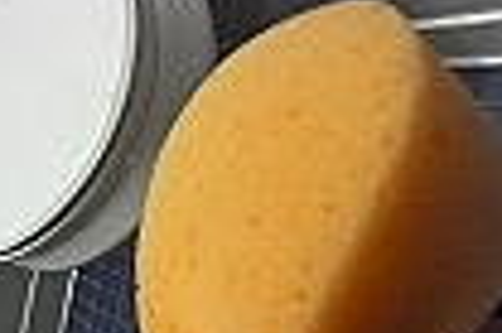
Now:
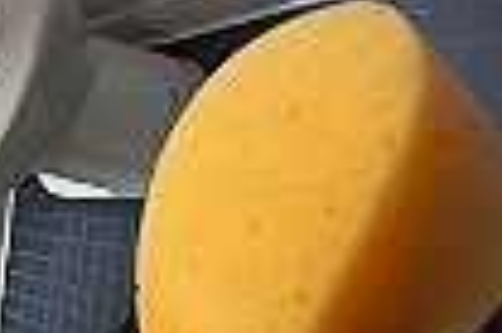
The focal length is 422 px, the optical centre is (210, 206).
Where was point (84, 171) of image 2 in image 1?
hidden
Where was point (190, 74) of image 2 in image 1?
hidden
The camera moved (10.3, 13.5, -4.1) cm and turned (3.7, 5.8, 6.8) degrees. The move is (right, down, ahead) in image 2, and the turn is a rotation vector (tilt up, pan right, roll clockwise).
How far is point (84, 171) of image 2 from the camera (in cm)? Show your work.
Match in image 1: hidden, so can't triangulate
Estimated depth ≈ 65.8 cm
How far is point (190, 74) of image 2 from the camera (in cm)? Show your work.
Match in image 1: hidden, so can't triangulate
Estimated depth ≈ 71.3 cm
